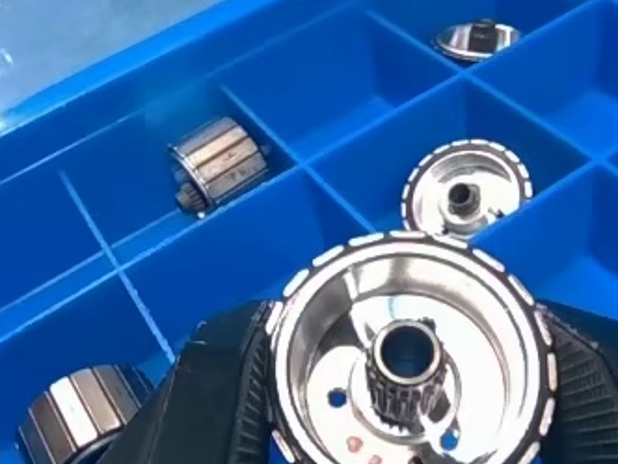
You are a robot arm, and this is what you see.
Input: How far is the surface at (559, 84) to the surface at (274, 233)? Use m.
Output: That's roughly 0.099 m.
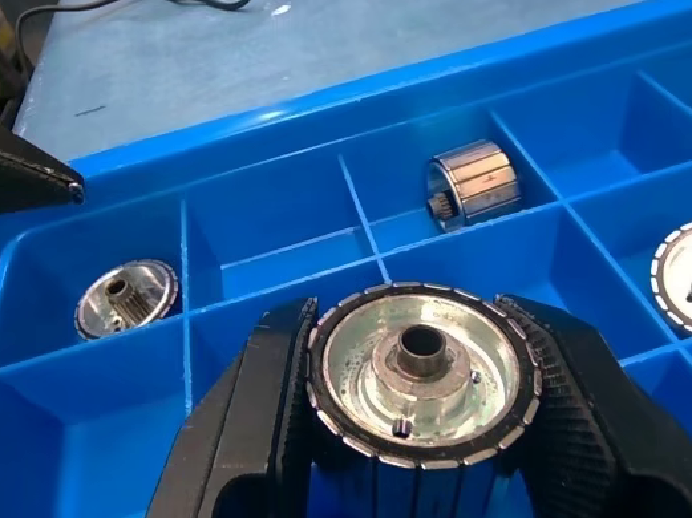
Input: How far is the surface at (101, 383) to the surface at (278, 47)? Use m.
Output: That's roughly 0.244 m.
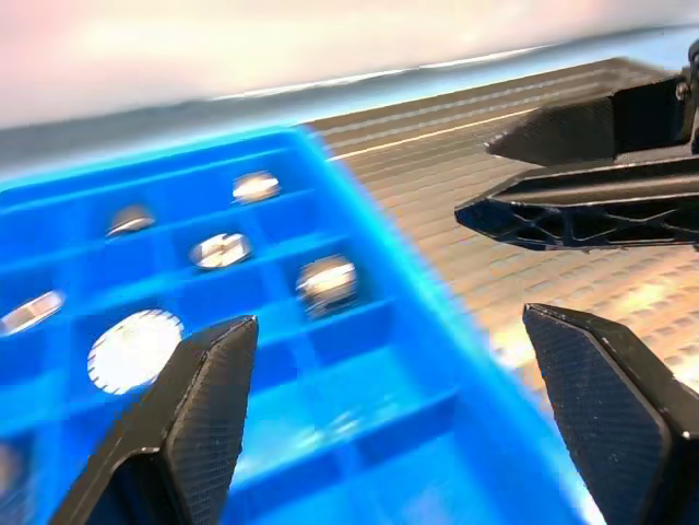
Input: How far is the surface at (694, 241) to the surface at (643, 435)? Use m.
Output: That's roughly 0.085 m.
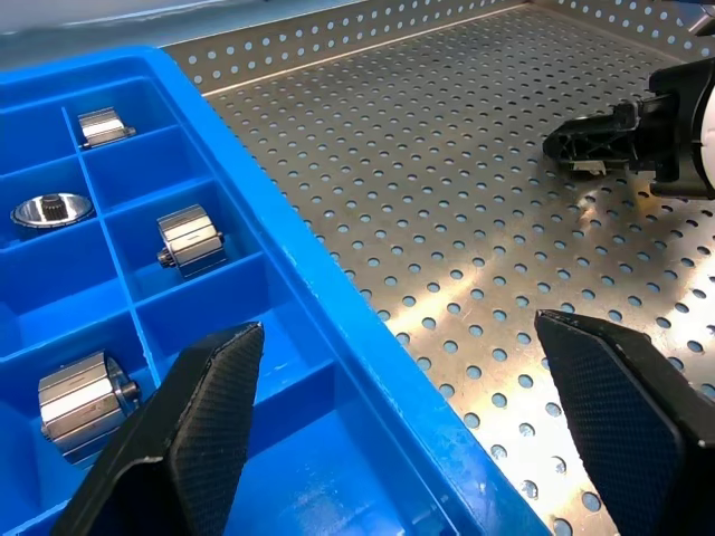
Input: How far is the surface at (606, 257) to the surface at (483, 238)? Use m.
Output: That's roughly 0.072 m.
